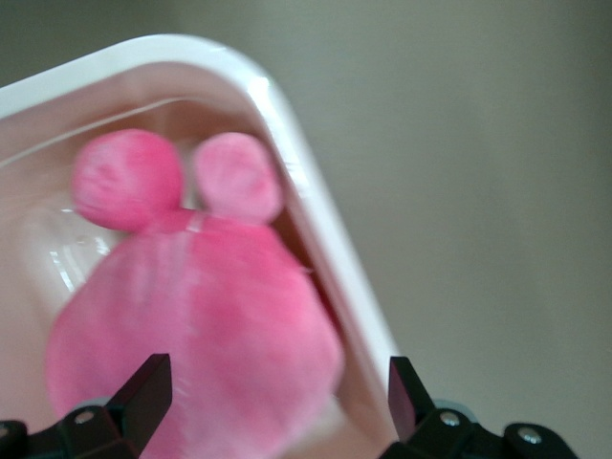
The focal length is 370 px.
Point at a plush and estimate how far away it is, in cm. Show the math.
Position in the image: (203, 287)
Edge pixels: (77, 291), (320, 300)
Size in the image = √((320 − 77)² + (300 − 291)²) = 243 px
True size ≈ 13.5 cm
Distance = focal length × true size / size in the image = 370 × 13.5 / 243 = 20.6 cm
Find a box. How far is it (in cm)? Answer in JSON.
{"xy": [187, 90], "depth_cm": 21.8}
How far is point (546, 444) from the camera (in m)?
0.093
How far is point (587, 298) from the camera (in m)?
0.380
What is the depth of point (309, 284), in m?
0.219
